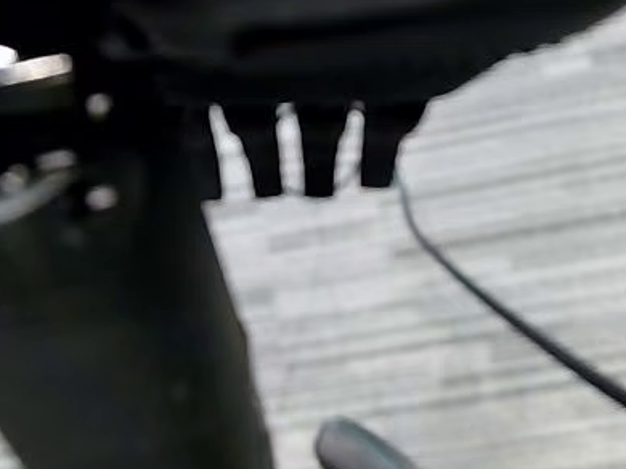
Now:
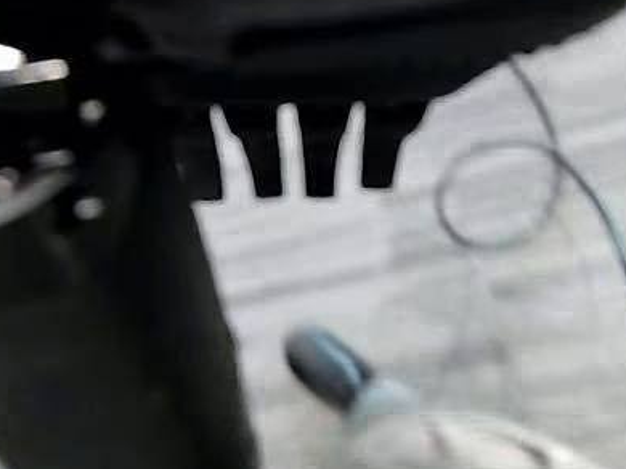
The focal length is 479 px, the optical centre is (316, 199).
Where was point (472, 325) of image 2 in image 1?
[261, 282]
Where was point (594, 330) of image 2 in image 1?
[361, 288]
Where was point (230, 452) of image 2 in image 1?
on the gripper
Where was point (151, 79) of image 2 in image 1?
on the gripper
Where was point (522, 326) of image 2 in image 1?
[303, 285]
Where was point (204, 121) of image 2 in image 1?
on the gripper
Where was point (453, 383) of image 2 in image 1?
hidden
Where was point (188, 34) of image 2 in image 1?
on the gripper
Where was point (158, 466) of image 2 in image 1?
on the gripper
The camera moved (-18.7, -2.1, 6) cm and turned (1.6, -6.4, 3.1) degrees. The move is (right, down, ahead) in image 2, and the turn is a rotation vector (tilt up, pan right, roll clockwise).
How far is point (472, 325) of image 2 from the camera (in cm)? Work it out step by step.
Same point in image 1: (261, 282)
Lens distortion: small
Corrected for the turn = (261, 282) rotated by (-1.6, 6.4, -3.1) degrees = (319, 297)
Shift in x = 319 - 472 = -153 px
Pixels from centre = 319 - 316 = 3 px
Depth = (focal length × move right - pixels from centre × move ahead) / shift = (479 × (-18.7) - 3 × 6) / (-153) = (-8957.3 - 18) / (-153) = -8975.3 / (-153) = 58.7 cm
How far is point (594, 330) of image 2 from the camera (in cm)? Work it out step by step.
Same point in image 1: (361, 288)
Lens distortion: small
Corrected for the turn = (361, 288) rotated by (-1.6, 6.4, -3.1) degrees = (421, 300)
Shift in x = 421 - 594 = -173 px
Pixels from centre = 421 - 316 = 105 px
Depth = (focal length × move right - pixels from centre × move ahead) / shift = (479 × (-18.7) - 105 × 6) / (-173) = (-8957.3 - 630) / (-173) = -9587.3 / (-173) = 55.4 cm
